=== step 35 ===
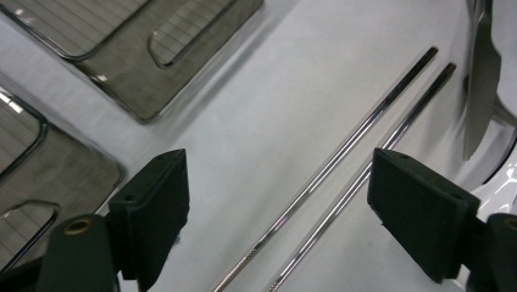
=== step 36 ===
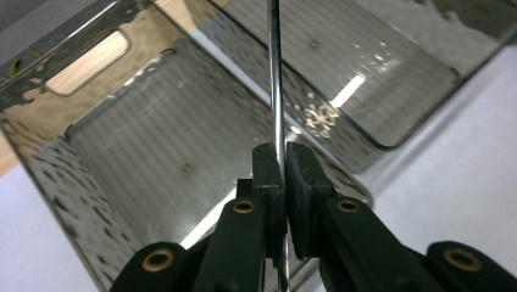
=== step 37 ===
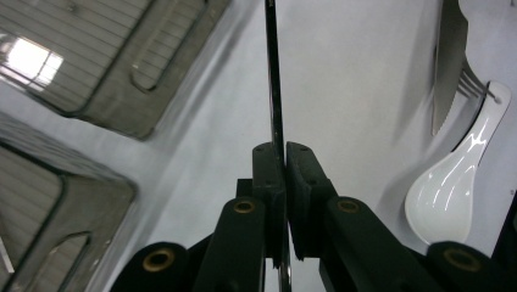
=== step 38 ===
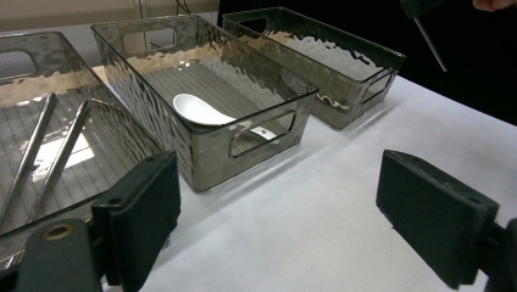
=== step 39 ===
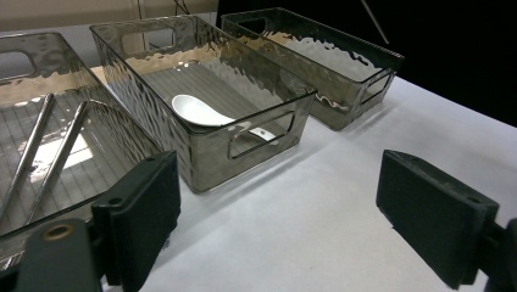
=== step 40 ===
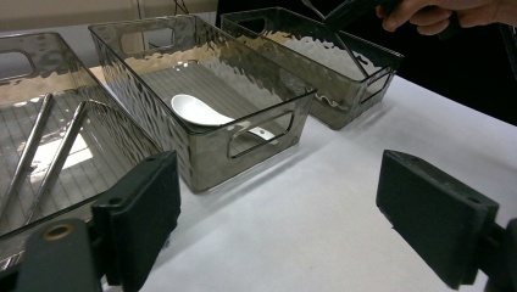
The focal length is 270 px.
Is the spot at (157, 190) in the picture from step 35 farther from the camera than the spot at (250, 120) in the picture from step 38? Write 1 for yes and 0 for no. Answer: 0
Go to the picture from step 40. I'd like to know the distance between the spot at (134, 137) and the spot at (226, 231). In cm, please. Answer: 11.1
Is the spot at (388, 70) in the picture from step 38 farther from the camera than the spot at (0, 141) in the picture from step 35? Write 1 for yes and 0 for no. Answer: 1
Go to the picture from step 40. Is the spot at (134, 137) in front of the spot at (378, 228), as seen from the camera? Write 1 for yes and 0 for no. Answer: 1
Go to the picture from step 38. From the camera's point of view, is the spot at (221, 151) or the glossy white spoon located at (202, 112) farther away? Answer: glossy white spoon located at (202, 112)
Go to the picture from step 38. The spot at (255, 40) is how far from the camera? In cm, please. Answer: 40.1
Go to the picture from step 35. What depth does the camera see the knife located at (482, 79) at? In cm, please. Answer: 17.9
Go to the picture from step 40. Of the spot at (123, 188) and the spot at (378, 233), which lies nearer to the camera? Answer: spot at (123, 188)
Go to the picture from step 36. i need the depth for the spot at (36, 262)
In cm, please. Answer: 23.4
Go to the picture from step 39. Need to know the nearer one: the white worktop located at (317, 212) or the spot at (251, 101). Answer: white worktop located at (317, 212)
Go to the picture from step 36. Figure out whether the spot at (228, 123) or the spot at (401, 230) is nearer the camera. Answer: spot at (401, 230)
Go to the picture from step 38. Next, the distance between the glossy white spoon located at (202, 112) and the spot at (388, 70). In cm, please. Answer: 26.2
